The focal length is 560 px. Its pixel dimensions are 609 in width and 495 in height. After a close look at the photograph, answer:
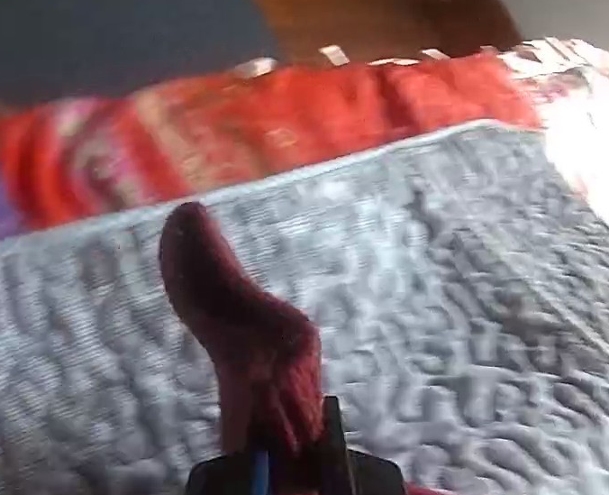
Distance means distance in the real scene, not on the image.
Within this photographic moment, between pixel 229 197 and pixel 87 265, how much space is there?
0.292 feet

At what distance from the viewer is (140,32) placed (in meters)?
1.031

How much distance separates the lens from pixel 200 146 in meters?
0.356

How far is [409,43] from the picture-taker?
1558 millimetres

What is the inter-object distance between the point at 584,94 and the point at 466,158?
0.683 metres

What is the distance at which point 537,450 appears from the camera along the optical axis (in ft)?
0.828

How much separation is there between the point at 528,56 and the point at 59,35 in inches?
34.68

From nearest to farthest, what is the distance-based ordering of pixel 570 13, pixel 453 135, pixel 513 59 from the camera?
pixel 453 135
pixel 513 59
pixel 570 13

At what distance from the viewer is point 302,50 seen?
4.199 ft

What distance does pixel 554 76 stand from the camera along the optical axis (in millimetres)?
906

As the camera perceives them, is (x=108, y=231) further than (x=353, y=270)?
No

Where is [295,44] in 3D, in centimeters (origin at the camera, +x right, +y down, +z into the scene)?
(-2.1, -48.8, 127.1)

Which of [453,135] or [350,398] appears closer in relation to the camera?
[350,398]

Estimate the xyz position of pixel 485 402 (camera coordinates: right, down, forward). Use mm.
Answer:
(99, 84, 282)

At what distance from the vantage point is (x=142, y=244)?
24.8 centimetres

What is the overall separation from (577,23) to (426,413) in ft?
5.694

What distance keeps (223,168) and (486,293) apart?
0.187 m

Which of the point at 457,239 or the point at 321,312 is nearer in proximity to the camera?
the point at 321,312

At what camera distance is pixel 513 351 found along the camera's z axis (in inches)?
12.26

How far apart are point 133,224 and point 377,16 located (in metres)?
1.458

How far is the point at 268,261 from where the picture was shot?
0.933 ft

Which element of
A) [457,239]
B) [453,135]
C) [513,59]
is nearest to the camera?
[457,239]

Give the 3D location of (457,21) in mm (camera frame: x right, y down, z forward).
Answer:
(531, -788, 1759)
